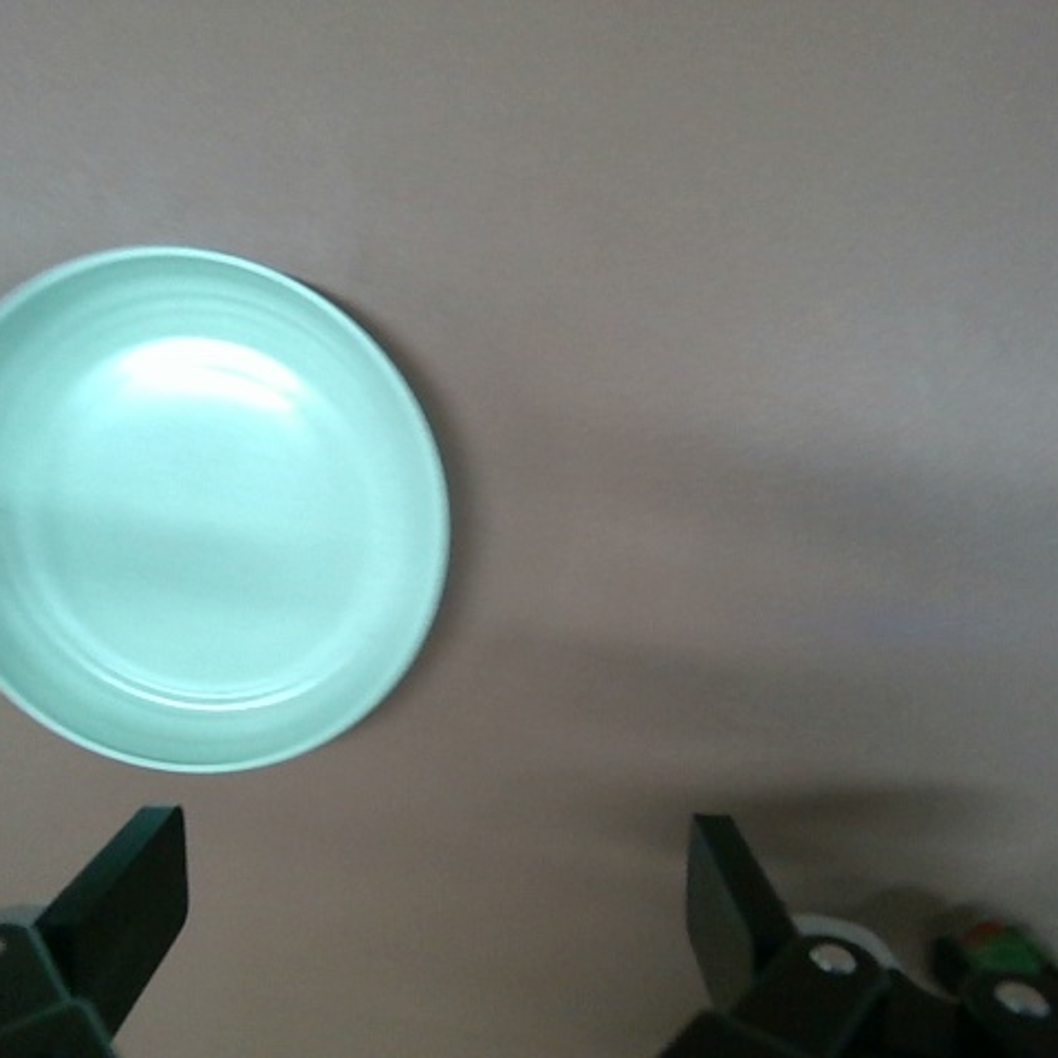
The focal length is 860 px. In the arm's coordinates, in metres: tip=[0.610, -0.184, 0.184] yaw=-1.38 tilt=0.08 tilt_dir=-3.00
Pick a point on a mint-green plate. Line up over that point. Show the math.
Mint-green plate: pixel (179, 483)
Spot straight below the gripper: (468, 616)
Error right in the picture ~ -0.111 m
Error up in the picture ~ 0.057 m
Picture right, in the arm's axes = (cos(yaw), sin(yaw)) = (cos(-1.38), sin(-1.38)) = (0.190, -0.982)
Picture up, in the arm's axes = (-sin(yaw), cos(yaw)) = (0.982, 0.190)
Move = error right * picture right + error up * picture up = -0.111 * (0.190, -0.982) + 0.057 * (0.982, 0.190) = (0.035, 0.120) m
New position = tip + move = (0.610, -0.184) + (0.035, 0.120) = (0.645, -0.064) m
Length of the move = sqrt(0.035**2 + 0.120**2) = 0.125 m
Lined up before the move (within 0.02 m)? 0.125 >= 0.02, so no
